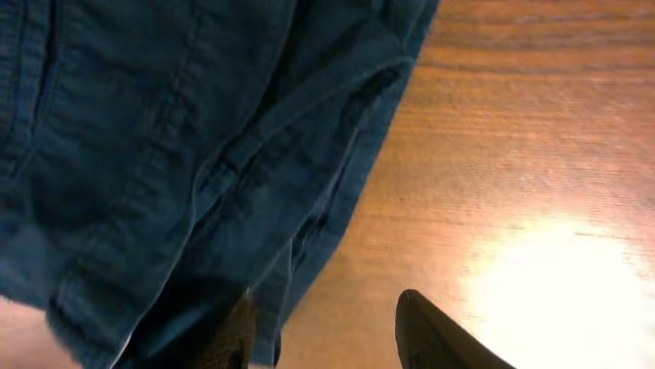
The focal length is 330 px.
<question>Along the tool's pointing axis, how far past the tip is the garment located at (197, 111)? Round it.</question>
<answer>Roughly 0.10m ahead of the tips.</answer>
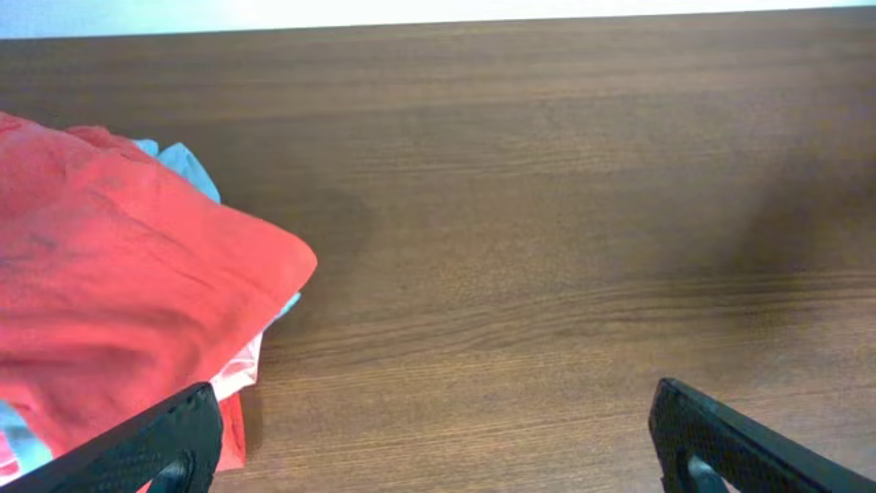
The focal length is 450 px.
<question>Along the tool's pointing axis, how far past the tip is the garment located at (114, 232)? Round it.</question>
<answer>Roughly 0.17m ahead of the tips.</answer>
